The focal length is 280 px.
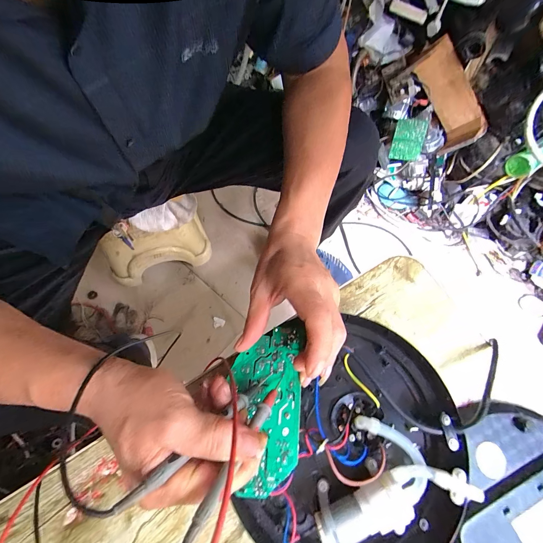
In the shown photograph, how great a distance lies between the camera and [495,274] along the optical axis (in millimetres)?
919

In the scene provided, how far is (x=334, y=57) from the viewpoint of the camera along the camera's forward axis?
12.71 inches

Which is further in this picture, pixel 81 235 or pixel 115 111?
pixel 81 235

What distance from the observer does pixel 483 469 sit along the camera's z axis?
0.925ft

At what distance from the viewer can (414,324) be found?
350mm

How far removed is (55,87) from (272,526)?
0.409 metres

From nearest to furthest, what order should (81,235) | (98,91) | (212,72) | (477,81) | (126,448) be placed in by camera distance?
(126,448), (98,91), (212,72), (81,235), (477,81)

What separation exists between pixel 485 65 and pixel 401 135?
0.278m

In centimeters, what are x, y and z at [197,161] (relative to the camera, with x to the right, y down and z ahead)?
(-13.3, -19.7, 49.4)

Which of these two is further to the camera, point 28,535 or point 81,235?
point 81,235

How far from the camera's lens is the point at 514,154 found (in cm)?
78.5

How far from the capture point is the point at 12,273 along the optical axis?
1.078ft

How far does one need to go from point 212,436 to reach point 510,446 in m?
0.328

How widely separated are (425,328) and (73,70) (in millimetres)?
437

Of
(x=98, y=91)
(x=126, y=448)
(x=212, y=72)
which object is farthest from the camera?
(x=212, y=72)

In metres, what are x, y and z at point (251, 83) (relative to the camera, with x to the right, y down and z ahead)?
(-0.031, -0.288, 0.420)

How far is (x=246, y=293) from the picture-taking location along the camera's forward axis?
0.824m

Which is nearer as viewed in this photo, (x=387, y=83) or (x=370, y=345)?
(x=370, y=345)

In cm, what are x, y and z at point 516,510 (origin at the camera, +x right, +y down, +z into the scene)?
(23.7, 23.2, 26.6)

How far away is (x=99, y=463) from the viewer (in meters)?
0.273

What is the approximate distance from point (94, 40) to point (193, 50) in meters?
0.094

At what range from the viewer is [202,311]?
819mm

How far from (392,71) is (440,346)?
933 millimetres
